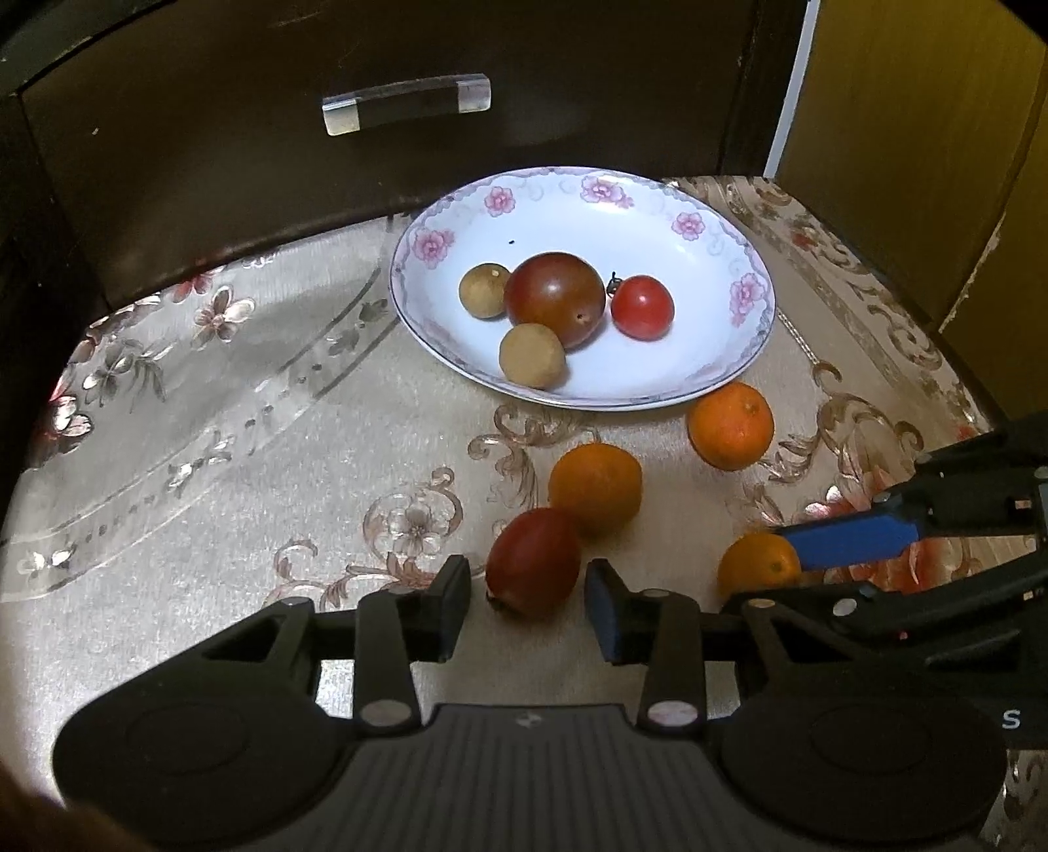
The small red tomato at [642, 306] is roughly 1.1 inches across.
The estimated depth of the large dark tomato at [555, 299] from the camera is 7.4 inches.
